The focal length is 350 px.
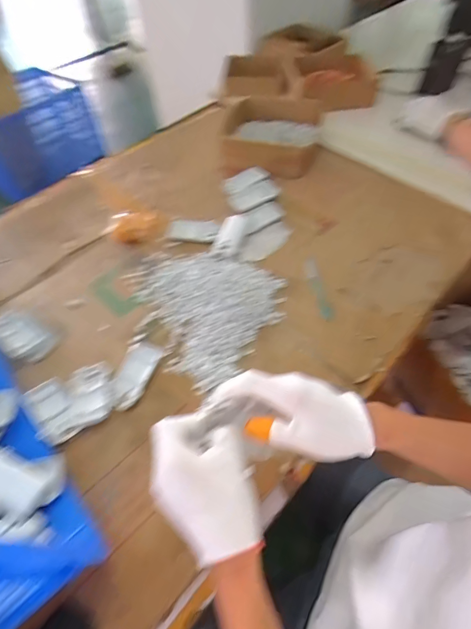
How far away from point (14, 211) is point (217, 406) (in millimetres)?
664

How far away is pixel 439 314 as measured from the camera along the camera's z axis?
0.891 metres

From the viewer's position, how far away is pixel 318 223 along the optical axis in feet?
2.167

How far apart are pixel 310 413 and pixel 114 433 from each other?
279 millimetres

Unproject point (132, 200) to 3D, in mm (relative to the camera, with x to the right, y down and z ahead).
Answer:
(-215, -237, 729)

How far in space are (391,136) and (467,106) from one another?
9.56 inches

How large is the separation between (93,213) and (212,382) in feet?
1.509

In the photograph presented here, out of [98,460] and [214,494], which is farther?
[98,460]

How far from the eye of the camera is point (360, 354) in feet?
1.721

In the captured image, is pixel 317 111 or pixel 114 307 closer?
pixel 114 307

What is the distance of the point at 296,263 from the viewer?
603 millimetres

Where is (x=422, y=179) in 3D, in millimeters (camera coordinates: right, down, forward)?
(378, -273, 708)

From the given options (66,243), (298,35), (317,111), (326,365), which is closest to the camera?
(326,365)

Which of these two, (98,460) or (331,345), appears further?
(331,345)

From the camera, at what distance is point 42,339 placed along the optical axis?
522mm

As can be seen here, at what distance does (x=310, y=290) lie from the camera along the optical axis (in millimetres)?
586

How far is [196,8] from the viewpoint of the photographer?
1.110m

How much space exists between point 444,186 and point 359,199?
19.1 cm

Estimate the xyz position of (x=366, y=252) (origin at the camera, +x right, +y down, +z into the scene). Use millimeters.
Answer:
(233, -110, 626)

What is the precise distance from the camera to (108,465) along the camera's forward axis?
0.443m

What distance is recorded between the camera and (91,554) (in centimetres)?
36.3

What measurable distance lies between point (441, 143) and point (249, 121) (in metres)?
0.423

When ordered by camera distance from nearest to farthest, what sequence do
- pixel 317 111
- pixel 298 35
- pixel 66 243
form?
1. pixel 66 243
2. pixel 317 111
3. pixel 298 35
